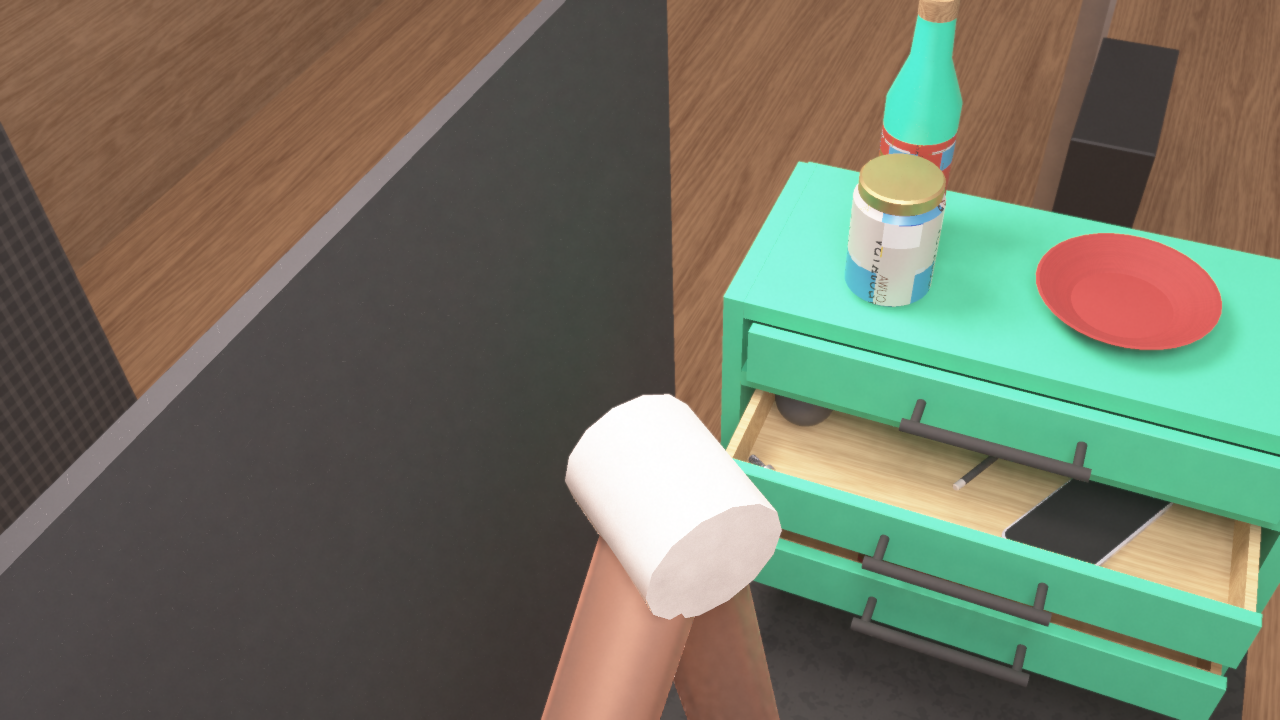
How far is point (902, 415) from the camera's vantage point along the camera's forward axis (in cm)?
97.7

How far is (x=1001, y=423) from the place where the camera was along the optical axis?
93.8 centimetres

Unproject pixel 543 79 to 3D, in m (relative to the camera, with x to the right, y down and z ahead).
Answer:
(-0.086, -0.249, 1.032)

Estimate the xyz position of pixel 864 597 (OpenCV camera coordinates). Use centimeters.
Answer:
(19.6, 20.8, 101.8)

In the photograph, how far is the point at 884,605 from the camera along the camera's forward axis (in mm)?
1015

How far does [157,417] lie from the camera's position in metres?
0.69

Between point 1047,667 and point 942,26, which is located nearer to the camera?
point 942,26

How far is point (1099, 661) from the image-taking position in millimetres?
949

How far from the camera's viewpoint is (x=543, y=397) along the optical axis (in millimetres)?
1227

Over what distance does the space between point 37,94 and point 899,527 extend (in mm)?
2647

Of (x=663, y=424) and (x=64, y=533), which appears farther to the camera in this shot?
(x=64, y=533)

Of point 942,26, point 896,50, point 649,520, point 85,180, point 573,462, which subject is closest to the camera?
point 649,520

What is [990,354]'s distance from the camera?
3.032 ft

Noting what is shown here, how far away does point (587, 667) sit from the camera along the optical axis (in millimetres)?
598

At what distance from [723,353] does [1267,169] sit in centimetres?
279.8

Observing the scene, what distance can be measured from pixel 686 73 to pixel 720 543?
128.94 inches

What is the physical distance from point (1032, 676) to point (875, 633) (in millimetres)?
217

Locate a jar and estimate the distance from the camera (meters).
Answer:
(895, 229), 0.905 meters
